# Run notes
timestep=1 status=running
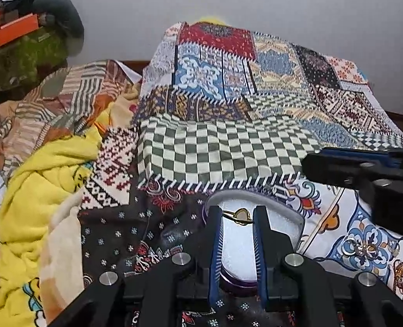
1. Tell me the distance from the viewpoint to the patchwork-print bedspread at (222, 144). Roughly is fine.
313 millimeters, roughly.
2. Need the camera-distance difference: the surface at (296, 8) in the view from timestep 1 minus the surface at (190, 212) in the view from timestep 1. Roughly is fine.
Depth difference is 902 millimeters.
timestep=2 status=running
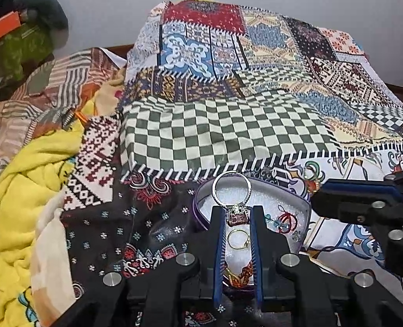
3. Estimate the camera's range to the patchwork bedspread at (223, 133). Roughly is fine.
Approximately 272 millimeters.
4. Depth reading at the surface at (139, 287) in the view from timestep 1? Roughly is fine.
Roughly 72 millimeters.
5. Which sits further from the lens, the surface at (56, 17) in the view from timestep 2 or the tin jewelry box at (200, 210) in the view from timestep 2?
The surface at (56, 17) in the view from timestep 2 is further.
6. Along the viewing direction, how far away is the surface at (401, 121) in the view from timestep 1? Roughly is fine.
About 1612 millimeters.
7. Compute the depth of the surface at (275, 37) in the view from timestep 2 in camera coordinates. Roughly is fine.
The surface at (275, 37) in the view from timestep 2 sits about 604 millimeters away.
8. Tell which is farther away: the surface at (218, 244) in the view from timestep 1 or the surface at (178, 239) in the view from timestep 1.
That's the surface at (178, 239) in the view from timestep 1.
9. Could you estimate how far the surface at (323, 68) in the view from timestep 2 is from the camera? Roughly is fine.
The surface at (323, 68) in the view from timestep 2 sits about 562 millimeters away.
